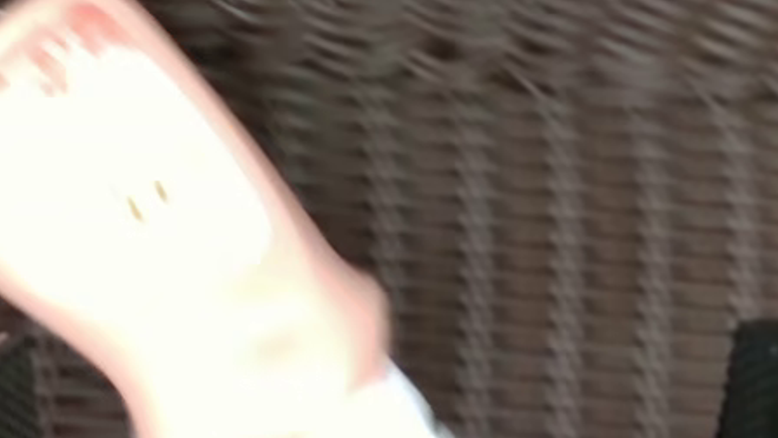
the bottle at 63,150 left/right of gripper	left
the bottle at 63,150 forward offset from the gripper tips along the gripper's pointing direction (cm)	6.4
